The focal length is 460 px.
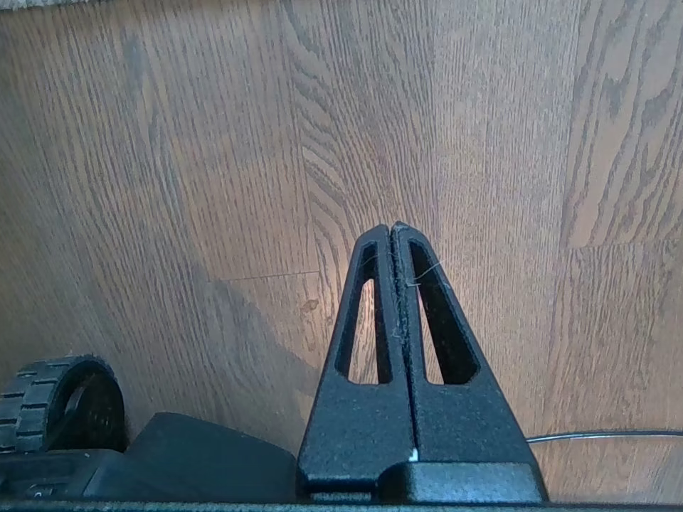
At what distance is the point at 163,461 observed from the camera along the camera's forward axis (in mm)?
453

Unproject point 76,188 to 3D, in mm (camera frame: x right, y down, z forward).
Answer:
(-261, -66, 455)

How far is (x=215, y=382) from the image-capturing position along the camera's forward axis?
0.543 metres

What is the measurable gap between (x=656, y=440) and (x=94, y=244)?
0.703m

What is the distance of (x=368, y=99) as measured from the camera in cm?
41.2

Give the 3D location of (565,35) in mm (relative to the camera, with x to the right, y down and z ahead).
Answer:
(192, -189, 386)

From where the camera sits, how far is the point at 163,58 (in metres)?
0.405

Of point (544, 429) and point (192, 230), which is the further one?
point (544, 429)

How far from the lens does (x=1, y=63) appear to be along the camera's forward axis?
1.344 ft

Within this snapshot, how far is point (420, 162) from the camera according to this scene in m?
0.433

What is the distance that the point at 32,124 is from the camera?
0.430 meters

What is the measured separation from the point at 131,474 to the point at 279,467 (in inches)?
7.63

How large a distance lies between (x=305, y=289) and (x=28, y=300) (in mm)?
305

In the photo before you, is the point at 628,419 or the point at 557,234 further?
the point at 628,419

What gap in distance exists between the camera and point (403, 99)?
411 mm

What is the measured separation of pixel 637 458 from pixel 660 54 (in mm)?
485

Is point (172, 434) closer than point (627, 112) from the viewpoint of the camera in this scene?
No
